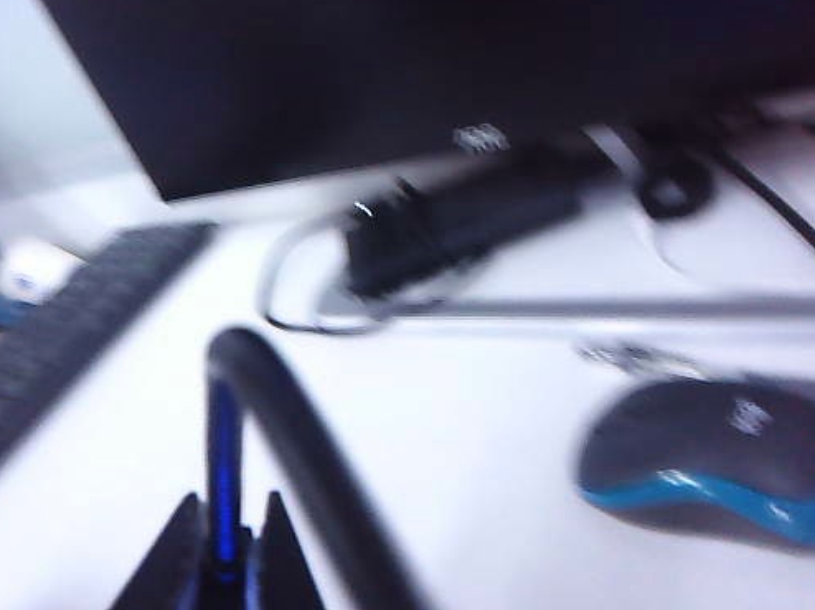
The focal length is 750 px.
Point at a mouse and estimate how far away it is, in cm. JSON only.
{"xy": [723, 459], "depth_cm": 24.6}
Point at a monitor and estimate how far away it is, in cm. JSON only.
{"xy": [287, 0], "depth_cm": 41.7}
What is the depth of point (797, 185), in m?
0.385
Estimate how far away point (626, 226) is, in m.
0.421
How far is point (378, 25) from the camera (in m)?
0.401
